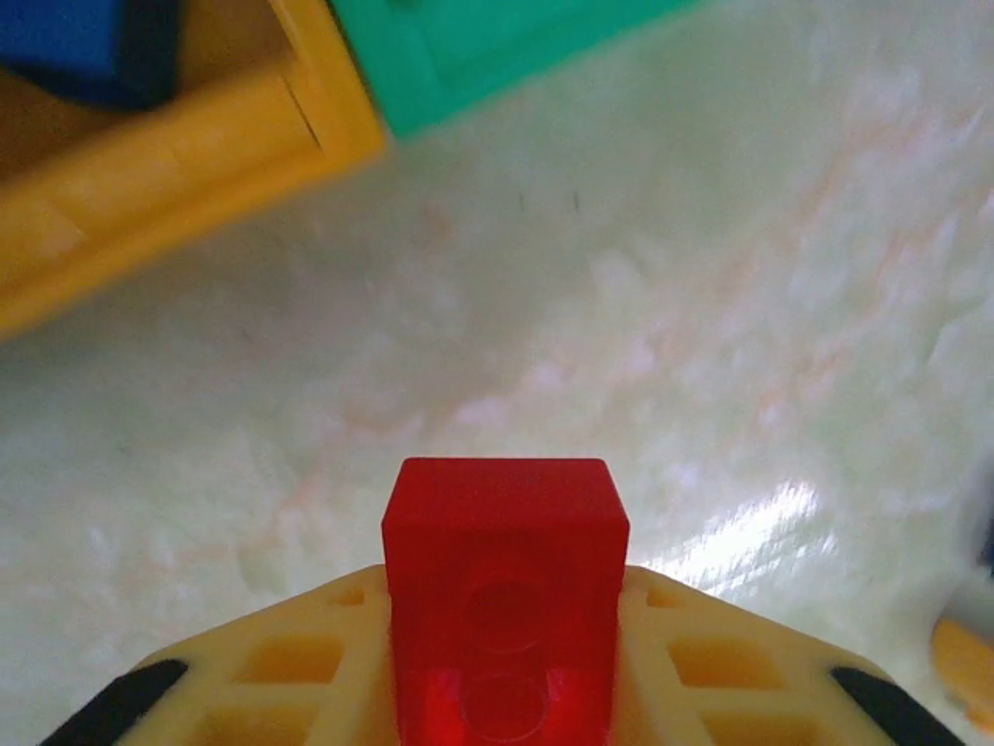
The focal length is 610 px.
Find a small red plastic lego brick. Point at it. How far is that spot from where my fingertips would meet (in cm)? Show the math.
Where the fingertips would meet: pixel (503, 563), depth ≈ 9.5 cm
Small red plastic lego brick: pixel (505, 547), depth ≈ 7.8 cm
Forward = object depth - fingertip depth = 7.8 - 9.5 = -1.7 cm
Right of the fingertips ≈ 0.0 cm
Down from the fingertips ≈ -0.7 cm
Straight-line distance = sqrt(forward^2 + right^2 + down^2) = sqrt((-1.7)^2 + 0.0^2 + (-0.7)^2) = 1.8 cm
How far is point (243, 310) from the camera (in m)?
0.184
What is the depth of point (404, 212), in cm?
18.3
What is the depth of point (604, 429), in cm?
19.0
